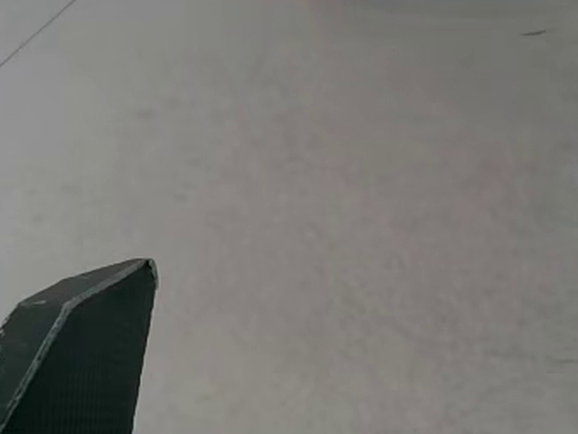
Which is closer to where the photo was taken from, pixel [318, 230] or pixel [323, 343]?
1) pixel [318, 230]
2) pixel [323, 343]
2) pixel [323, 343]
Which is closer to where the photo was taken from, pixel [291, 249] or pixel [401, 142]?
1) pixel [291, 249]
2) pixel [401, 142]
1) pixel [291, 249]
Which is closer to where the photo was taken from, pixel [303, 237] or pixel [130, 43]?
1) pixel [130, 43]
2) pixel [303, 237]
2) pixel [303, 237]
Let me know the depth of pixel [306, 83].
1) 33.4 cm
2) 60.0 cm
1) 33.4 cm
